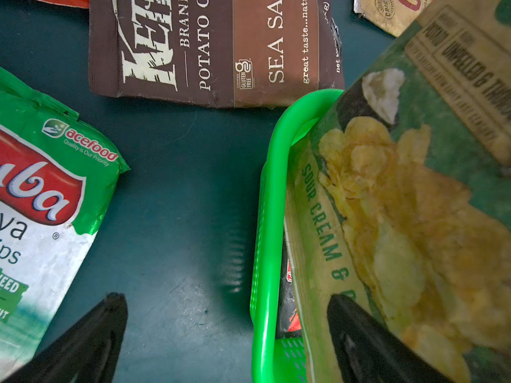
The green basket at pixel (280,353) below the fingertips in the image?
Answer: yes
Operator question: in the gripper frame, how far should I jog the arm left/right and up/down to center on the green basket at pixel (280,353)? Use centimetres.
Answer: 5.3 to the right / 14.8 down
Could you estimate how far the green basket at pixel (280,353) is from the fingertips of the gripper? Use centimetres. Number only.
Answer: 16.8
